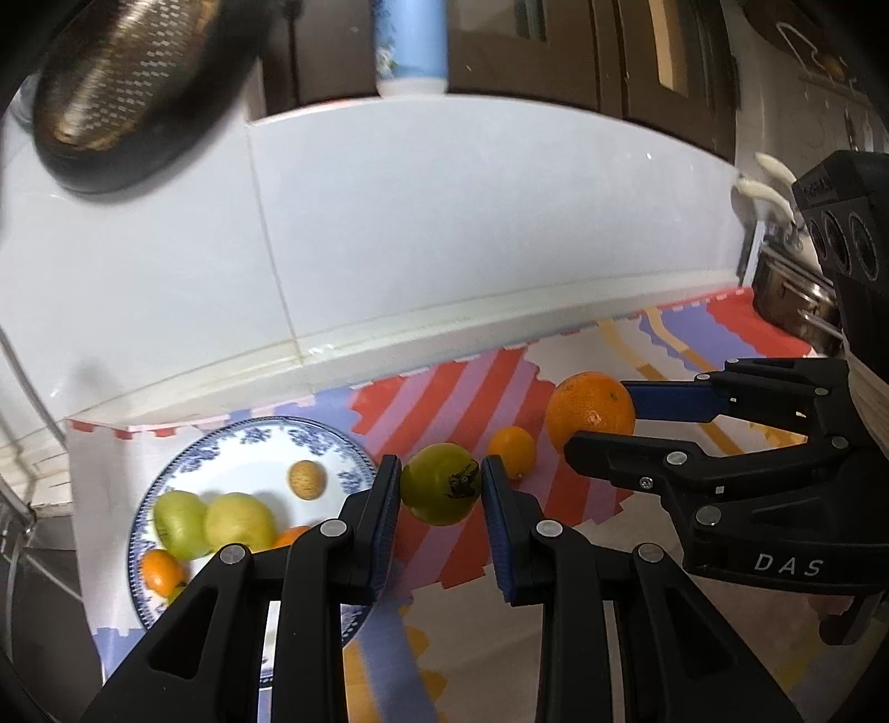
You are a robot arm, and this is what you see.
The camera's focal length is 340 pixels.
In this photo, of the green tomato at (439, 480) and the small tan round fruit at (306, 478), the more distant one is the small tan round fruit.
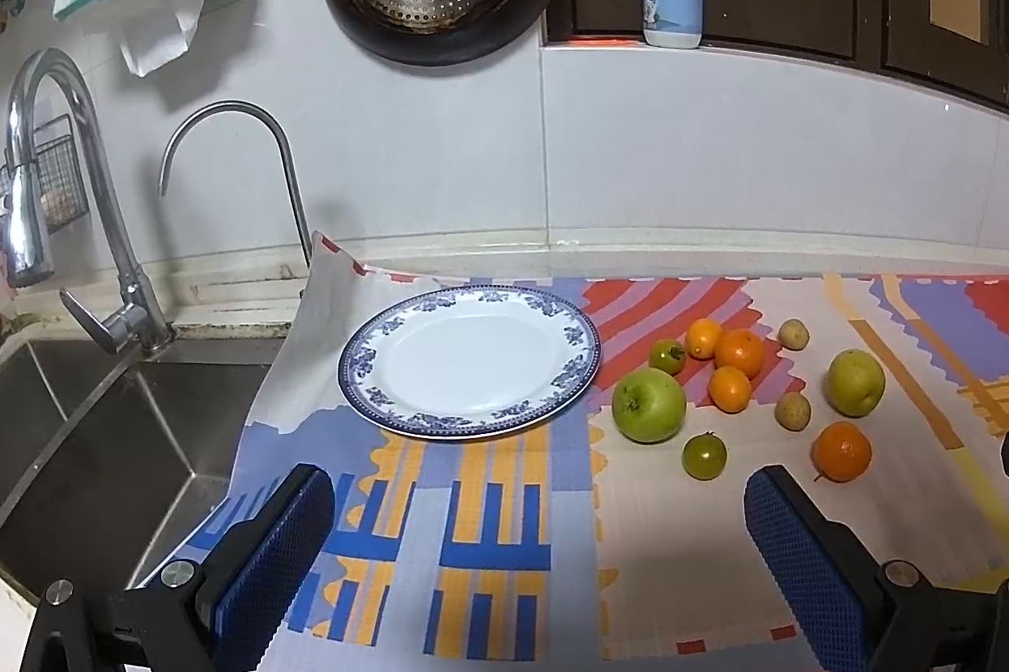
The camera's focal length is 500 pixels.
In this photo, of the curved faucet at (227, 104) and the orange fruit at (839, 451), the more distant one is the curved faucet.
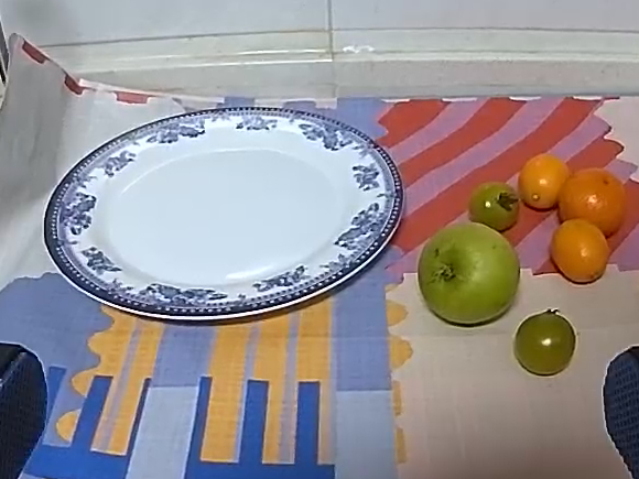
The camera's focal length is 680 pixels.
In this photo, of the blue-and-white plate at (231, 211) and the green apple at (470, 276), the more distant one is the blue-and-white plate.
